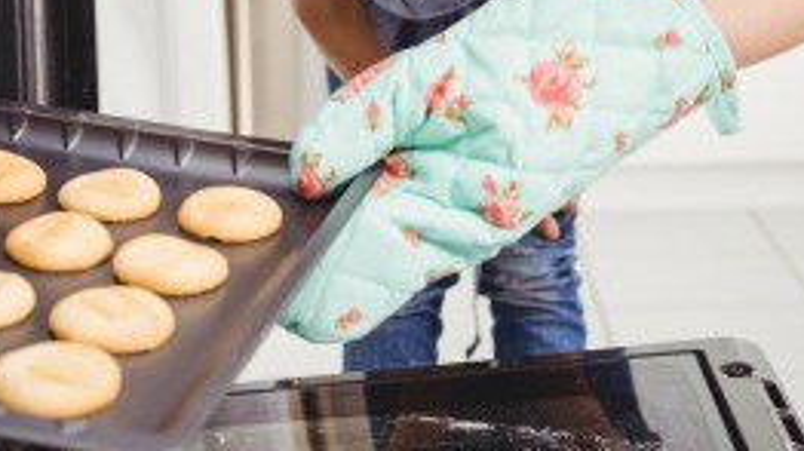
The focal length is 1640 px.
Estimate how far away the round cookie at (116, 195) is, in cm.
93.3
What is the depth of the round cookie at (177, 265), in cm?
85.8
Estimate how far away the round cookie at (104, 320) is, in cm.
79.9
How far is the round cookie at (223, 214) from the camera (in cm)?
91.1
